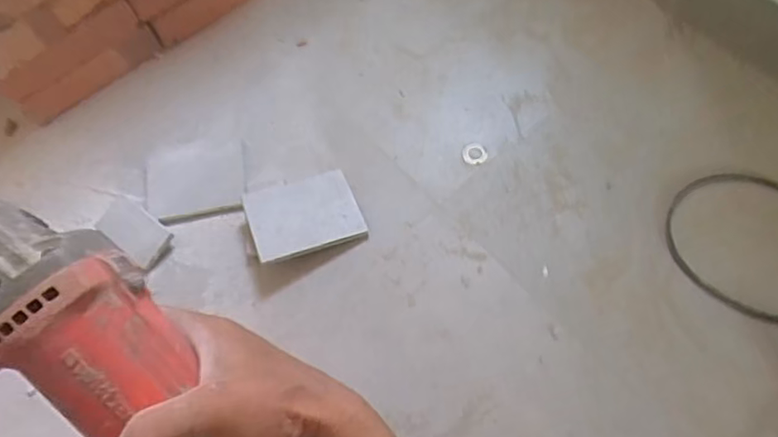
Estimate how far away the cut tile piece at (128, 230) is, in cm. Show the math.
Endpoints: (107, 208), (163, 255)
Actual span ≈ 8.6 cm
Span in pixels = √((163 − 107)² + (255 − 208)²) = 73 px
Focal length ≈ 590 px
Distance from the camera = focal length × actual span / span in pixels = 590 × 8.6 / 73 = 69.5 cm
